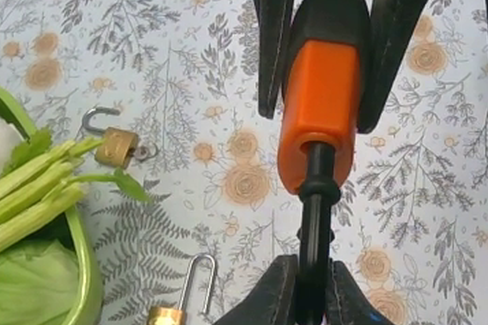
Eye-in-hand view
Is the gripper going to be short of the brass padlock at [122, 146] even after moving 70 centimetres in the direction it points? no
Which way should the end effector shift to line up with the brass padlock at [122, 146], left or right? left
